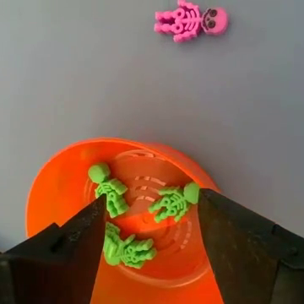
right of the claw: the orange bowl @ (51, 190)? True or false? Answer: false
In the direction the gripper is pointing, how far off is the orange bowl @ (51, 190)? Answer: 0.048m
